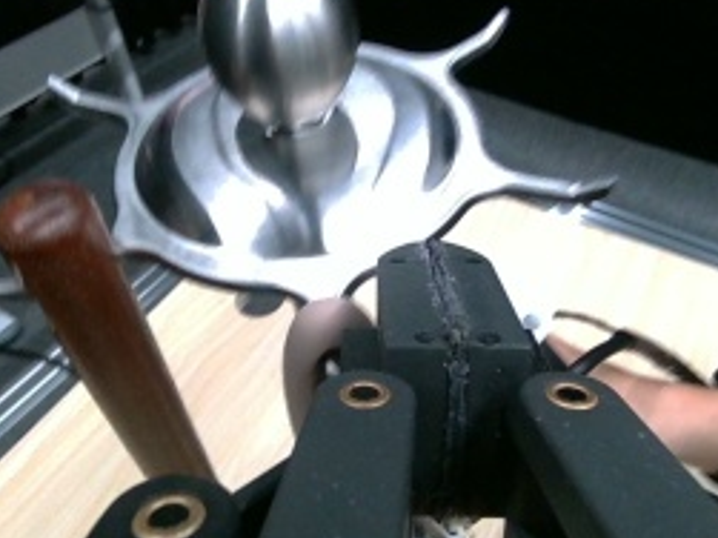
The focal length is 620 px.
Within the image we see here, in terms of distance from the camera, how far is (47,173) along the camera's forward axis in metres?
1.862

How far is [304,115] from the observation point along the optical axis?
0.426ft

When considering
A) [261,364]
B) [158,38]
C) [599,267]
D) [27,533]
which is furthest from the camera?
[158,38]

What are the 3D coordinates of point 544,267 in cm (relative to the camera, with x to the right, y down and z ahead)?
(19.0, -0.2, 63.0)

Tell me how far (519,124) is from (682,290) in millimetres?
1235

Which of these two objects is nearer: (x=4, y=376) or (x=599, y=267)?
(x=599, y=267)

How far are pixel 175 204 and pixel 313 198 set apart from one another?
30mm

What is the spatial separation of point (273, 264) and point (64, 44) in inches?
74.00

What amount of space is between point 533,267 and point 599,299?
7.1 cm

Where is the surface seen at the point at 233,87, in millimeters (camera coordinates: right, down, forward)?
(-25, -36, 124)

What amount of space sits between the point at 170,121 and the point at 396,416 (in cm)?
10.7

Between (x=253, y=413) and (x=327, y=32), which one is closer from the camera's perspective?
(x=327, y=32)

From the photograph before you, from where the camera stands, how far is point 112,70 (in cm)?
181.8

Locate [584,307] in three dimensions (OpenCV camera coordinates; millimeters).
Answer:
(218, 37, 593)

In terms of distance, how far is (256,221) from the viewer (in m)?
0.136

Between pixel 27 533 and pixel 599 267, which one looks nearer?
pixel 27 533

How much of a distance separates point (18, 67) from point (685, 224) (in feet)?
5.721

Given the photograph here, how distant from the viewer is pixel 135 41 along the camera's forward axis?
2313 millimetres

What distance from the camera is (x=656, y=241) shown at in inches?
56.41

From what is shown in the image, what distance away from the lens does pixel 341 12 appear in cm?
12.1

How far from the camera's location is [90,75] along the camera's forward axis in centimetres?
222.6

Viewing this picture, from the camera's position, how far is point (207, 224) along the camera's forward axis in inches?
5.36

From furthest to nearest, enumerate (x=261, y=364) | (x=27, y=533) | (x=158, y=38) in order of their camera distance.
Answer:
(x=158, y=38), (x=261, y=364), (x=27, y=533)
